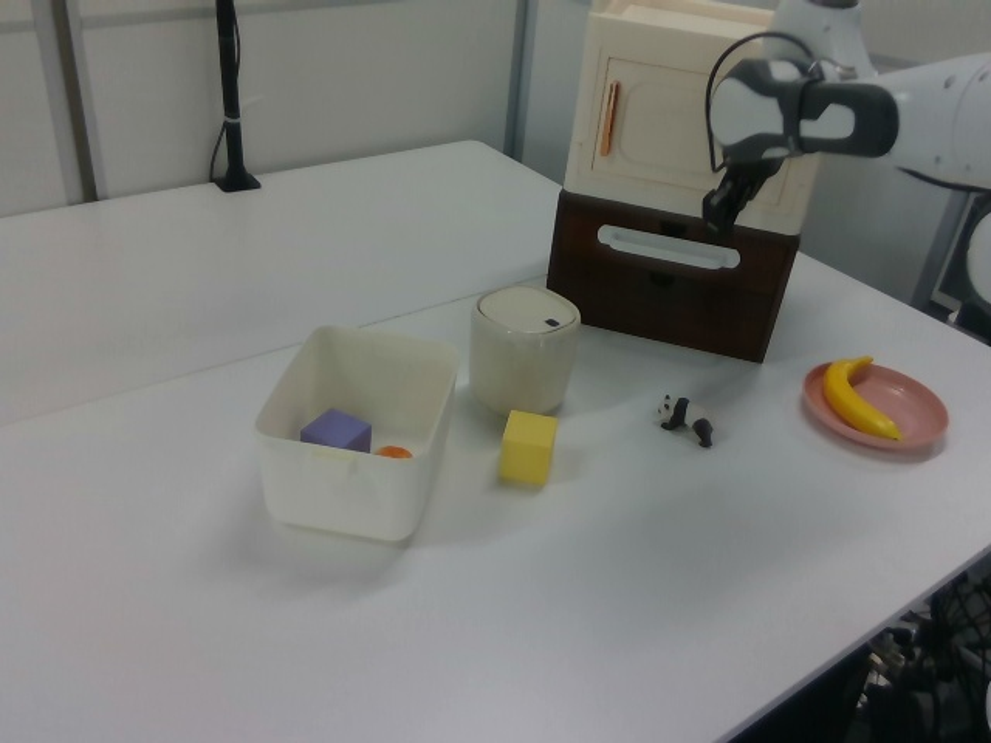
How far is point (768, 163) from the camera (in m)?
1.128
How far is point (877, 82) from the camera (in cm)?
80.3
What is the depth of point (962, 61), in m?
0.765
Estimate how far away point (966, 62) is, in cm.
75.8
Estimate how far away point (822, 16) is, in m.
0.964
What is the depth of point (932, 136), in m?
0.768
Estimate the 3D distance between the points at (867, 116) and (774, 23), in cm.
26.2
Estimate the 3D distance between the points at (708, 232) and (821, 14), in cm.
34.7
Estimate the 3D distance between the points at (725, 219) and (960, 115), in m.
0.486
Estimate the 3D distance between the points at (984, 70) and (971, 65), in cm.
1.7
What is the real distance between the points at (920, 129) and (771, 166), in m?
0.364
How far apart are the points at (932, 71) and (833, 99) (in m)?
0.083
